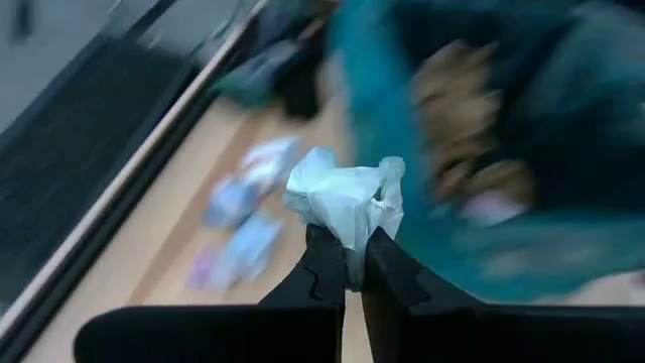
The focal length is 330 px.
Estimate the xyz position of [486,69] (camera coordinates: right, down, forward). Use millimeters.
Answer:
(139, -100, 279)

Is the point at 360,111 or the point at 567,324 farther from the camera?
the point at 360,111

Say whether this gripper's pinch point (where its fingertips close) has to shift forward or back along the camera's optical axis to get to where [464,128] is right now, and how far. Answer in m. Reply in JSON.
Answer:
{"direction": "forward", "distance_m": 0.182}

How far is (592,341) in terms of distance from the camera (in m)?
0.036

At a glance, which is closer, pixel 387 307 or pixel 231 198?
pixel 387 307

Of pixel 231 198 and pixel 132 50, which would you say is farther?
pixel 132 50

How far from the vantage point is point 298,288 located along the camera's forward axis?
2.53 inches

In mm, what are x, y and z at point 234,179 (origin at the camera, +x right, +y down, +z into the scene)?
(-114, -6, 411)

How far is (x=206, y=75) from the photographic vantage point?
1.533 ft

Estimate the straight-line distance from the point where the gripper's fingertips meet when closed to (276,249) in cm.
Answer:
28.3

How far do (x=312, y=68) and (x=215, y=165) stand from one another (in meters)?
0.200

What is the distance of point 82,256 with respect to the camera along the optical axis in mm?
338

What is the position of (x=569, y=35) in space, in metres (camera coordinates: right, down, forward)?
(0.196, -0.119, 0.258)

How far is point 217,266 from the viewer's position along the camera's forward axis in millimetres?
362

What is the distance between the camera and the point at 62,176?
58.8 cm

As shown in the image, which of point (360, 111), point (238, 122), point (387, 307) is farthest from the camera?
point (238, 122)

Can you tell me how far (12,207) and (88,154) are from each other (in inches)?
5.57

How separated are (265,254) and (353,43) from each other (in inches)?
9.79

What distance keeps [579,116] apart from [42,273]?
515mm

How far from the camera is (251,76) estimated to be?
0.437 m

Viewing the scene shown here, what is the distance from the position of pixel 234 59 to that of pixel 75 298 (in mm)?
355

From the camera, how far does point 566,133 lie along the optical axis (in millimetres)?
261

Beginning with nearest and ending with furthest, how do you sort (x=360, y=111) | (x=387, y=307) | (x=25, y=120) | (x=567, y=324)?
(x=567, y=324) → (x=387, y=307) → (x=360, y=111) → (x=25, y=120)

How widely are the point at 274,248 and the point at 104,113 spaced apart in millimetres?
530

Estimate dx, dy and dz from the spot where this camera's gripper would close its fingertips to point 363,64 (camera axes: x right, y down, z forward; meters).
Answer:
(0.015, -0.098, 0.104)

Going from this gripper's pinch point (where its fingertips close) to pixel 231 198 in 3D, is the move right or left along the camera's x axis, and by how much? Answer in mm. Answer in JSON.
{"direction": "left", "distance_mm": 115}

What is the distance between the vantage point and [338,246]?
0.287 feet
